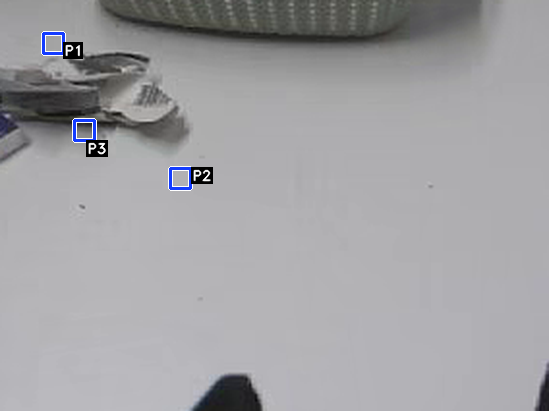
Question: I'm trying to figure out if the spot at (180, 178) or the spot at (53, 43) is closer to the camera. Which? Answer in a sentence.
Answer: From the camera's viewpoint, the closer of the spot at (180, 178) and the spot at (53, 43) is the spot at (180, 178).

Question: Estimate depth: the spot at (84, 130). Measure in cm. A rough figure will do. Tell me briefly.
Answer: The spot at (84, 130) is at a depth of 48 cm.

